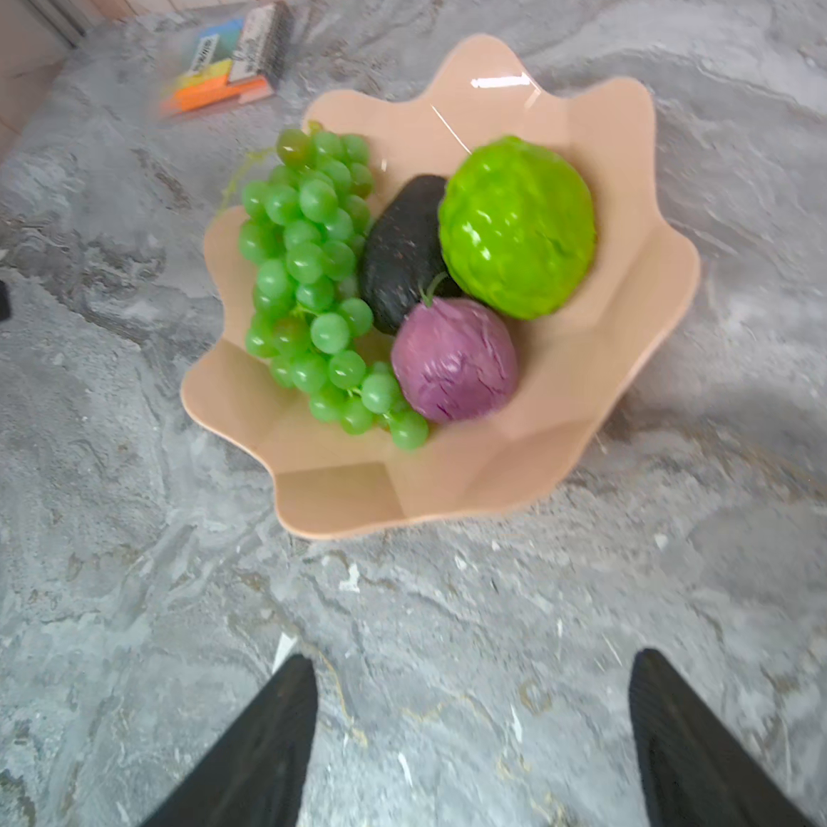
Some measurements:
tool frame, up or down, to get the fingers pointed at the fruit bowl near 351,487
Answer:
down
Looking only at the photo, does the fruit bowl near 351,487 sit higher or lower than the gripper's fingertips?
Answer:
higher
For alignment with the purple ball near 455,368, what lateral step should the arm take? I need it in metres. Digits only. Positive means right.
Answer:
-0.010
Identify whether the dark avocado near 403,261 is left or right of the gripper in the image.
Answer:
left
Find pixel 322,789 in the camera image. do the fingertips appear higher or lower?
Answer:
higher
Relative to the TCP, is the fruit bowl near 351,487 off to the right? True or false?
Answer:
false
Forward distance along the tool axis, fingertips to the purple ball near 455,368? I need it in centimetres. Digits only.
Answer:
13.7
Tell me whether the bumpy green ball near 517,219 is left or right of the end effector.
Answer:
right
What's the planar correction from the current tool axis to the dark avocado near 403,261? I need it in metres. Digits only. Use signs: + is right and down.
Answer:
[-0.038, -0.041]
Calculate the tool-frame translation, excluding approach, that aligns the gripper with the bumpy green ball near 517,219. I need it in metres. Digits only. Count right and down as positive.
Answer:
[0.017, -0.063]
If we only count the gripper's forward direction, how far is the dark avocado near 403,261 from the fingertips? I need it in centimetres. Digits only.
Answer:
18.8
